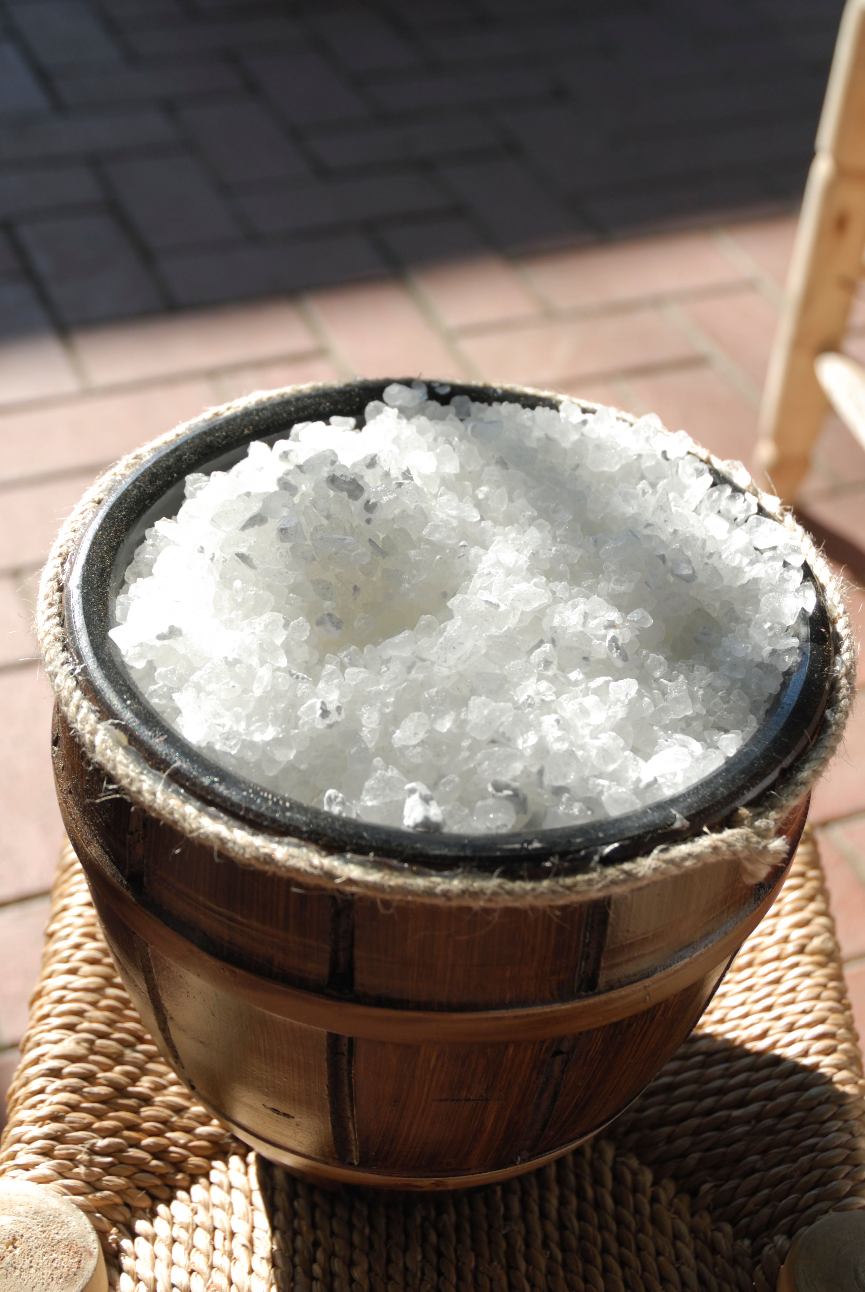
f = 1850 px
Q: Tell me the distance from the viewpoint to the black ceramic rim seen at [385, 839].
[A] 51.7 centimetres
[B] 88.2 centimetres
A: A
Q: Distance, the rope trim around rim seen at [373, 874] to the wooden barrel pot seen at [388, 917]?
[A] 8.8 centimetres
[B] 4.2 centimetres
[C] 2.0 centimetres
[D] 18.7 centimetres
A: C
Q: What is the depth value of the wooden barrel pot?
[A] 52.7 centimetres
[B] 31.2 centimetres
A: A
Q: Is the rope trim around rim seen at [373, 874] out past 100 centimetres from the camera?
[A] No
[B] Yes
A: A
Q: Say how far pixel [250, 592] is from the black ceramic rim seen at [385, 839].
[A] 104.5 centimetres
[B] 10.3 centimetres
[C] 48.3 centimetres
[D] 22.4 centimetres
A: B
Q: distance from camera to pixel [315, 867]?
[A] 90.2 centimetres
[B] 51.5 centimetres
A: B
